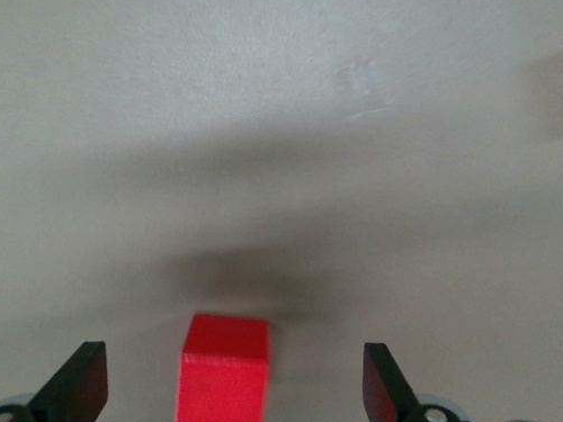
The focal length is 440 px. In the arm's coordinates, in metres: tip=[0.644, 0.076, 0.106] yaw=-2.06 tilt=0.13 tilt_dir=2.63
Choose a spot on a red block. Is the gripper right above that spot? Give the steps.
Red block: at (226, 349)
Going straight down, the gripper lands at: (247, 245)
Gap right in the picture ≈ -0.012 m
Gap up in the picture ≈ -0.050 m
Picture right, in the arm's axes = (cos(yaw), sin(yaw)) = (cos(-2.06), sin(-2.06)) = (-0.470, -0.883)
Picture up, in the arm's axes = (-sin(yaw), cos(yaw)) = (0.883, -0.470)
Move = gap right × picture right + gap up × picture up = -0.012 × (-0.470, -0.883) + (-0.050) × (0.883, -0.470) = (-0.039, 0.034) m
Goal = tip + move = (0.644, 0.076) + (-0.039, 0.034) = (0.605, 0.110) m
Length of the move = √((-0.039)² + 0.034²) = 0.052 m
Lined up (within 0.02 m)? 0.052 ≥ 0.02, so no
